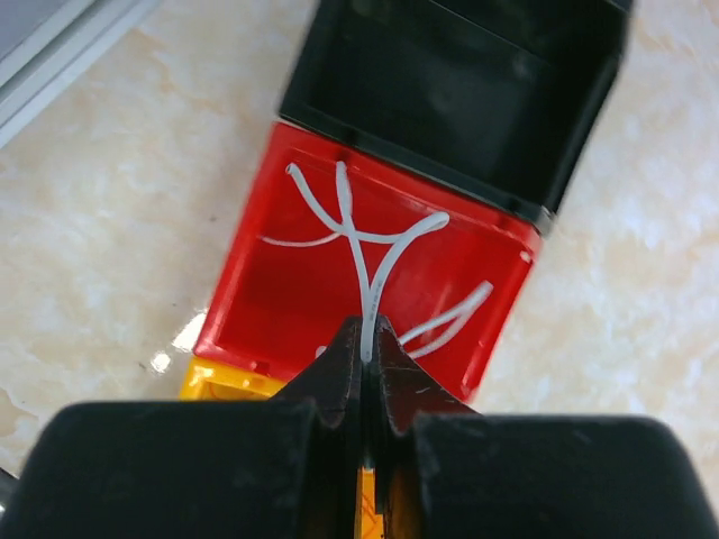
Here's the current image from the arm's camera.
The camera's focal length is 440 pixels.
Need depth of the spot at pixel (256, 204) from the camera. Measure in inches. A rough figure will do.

approximately 8 inches

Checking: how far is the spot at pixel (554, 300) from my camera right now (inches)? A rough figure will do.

approximately 13 inches

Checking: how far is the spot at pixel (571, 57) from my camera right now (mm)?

approximately 266 millimeters

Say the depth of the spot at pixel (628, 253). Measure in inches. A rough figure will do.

approximately 13 inches

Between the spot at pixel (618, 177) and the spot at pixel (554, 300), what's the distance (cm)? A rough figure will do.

approximately 10 centimeters

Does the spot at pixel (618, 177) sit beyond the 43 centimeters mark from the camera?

nope

